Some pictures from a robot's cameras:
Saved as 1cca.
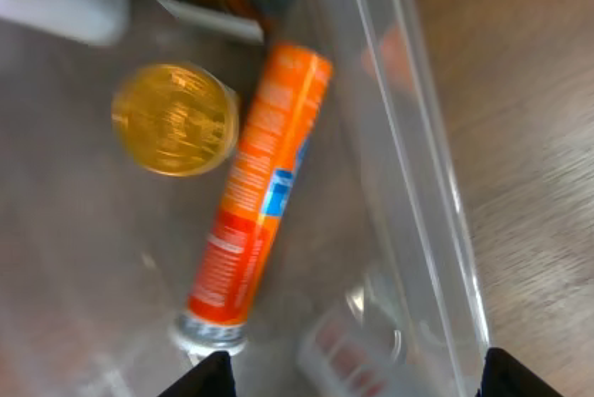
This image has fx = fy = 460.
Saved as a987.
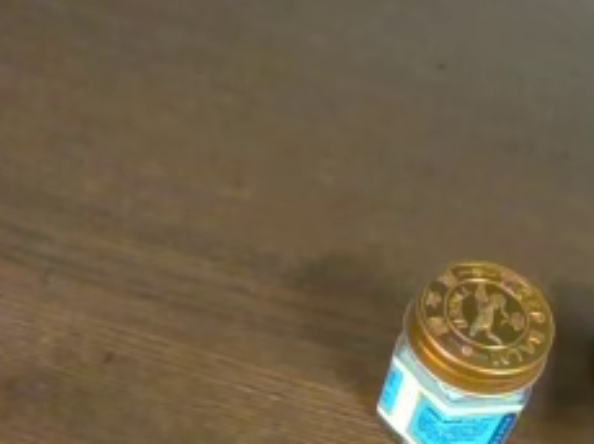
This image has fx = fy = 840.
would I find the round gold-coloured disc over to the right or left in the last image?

right

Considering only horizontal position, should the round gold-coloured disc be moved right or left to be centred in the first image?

right

